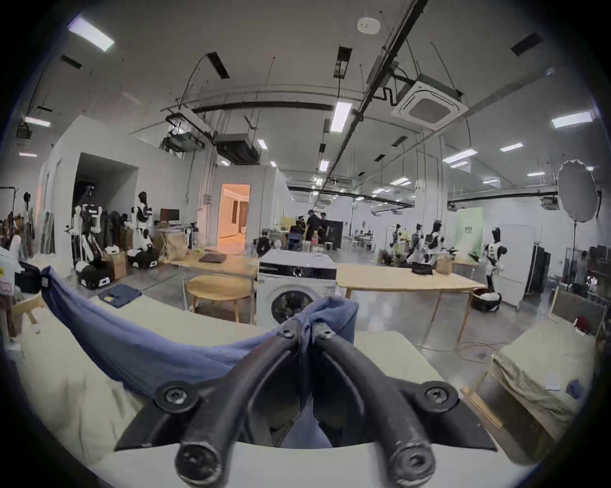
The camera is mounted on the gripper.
**For the log: distance between the surface at (346,163) and the surface at (432,185)? No need to be exact.**
4.1 m.

**The surface at (383,141) — depth? No need to be exact.**
6.4 m.

**What is the depth value of the surface at (386,281)? No need to be exact.**
1.4 m.

